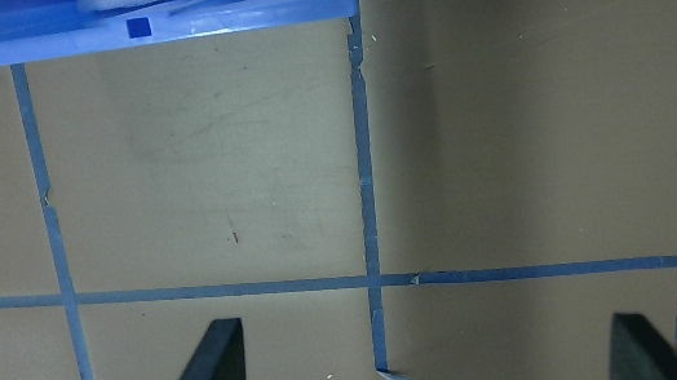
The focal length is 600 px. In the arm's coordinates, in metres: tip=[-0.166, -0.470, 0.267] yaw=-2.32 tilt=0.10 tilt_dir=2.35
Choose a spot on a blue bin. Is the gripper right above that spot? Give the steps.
Blue bin: at (20, 16)
Going straight down, the gripper lands at: (396, 113)
Gap right in the image ~ -0.209 m
Gap up in the image ~ 0.077 m
Image right, in the arm's axes = (cos(yaw), sin(yaw)) = (cos(-2.32), sin(-2.32)) = (-0.681, -0.732)
Image up, in the arm's axes = (-sin(yaw), cos(yaw)) = (0.732, -0.681)
Move = gap right * image right + gap up * image up = -0.209 * (-0.681, -0.732) + 0.077 * (0.732, -0.681) = (0.199, 0.101) m
New position = tip + move = (-0.166, -0.470) + (0.199, 0.101) = (0.033, -0.369) m
Distance to move = sqrt(0.199**2 + 0.101**2) = 0.223 m
Lined up (within 0.02 m)? 0.223 >= 0.02, so no
